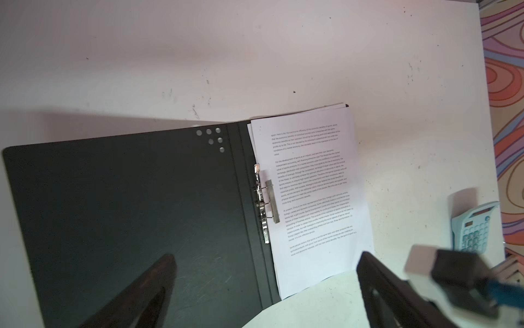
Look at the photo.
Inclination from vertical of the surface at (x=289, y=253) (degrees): 88
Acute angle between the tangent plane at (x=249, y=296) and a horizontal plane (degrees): 1
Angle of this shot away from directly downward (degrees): 17
